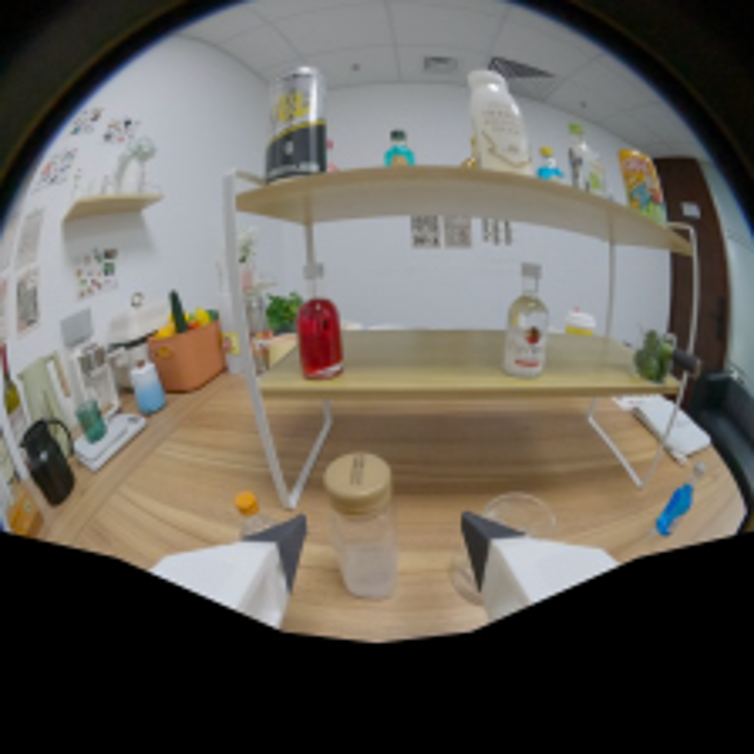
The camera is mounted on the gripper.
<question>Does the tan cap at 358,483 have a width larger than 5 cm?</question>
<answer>no</answer>
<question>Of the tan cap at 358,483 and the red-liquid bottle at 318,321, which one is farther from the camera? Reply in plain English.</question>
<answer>Looks like the red-liquid bottle.</answer>
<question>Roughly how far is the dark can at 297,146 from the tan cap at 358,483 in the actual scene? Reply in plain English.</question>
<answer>It's about 24.9 cm.</answer>
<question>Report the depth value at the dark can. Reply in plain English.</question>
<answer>It's roughly 17.1 cm from the lens.</answer>
